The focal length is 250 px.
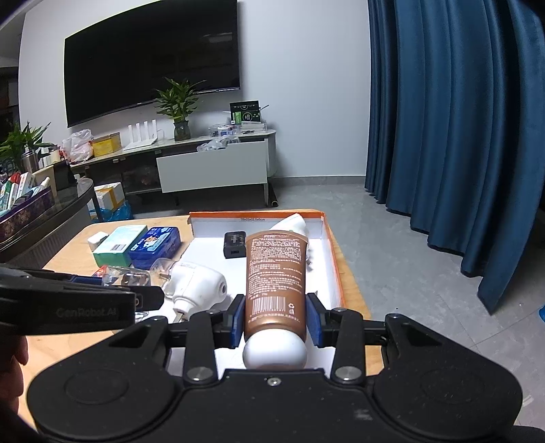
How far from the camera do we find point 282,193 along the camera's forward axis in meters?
1.75

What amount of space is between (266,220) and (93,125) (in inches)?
76.68

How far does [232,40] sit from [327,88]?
0.73m

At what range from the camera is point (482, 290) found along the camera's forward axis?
0.73m

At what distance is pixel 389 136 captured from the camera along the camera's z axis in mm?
1362

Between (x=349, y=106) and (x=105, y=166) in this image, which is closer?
(x=105, y=166)

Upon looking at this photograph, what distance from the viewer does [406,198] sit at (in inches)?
53.87

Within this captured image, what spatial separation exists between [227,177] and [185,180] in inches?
9.48

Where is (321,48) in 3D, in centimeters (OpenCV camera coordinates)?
(32.1, -132.1, 135.9)

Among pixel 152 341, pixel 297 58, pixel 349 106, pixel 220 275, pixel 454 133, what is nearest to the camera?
pixel 152 341

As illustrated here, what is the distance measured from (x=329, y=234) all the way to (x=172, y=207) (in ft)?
4.92

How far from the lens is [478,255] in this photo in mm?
825

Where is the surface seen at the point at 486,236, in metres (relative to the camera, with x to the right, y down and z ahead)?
(0.875, -0.017, 0.783)

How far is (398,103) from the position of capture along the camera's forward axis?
1.18 m

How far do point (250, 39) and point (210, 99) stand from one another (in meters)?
0.52

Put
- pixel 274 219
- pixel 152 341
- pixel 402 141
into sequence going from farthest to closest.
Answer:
pixel 402 141 → pixel 274 219 → pixel 152 341

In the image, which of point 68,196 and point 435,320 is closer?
point 68,196

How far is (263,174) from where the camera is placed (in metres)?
1.36

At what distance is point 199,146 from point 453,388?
1.48m

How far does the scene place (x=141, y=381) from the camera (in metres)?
0.05

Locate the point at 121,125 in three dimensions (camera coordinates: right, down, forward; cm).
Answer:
(-114.6, -85.2, 149.8)

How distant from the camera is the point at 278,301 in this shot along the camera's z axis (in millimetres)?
125

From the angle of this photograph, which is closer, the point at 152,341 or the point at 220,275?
the point at 152,341
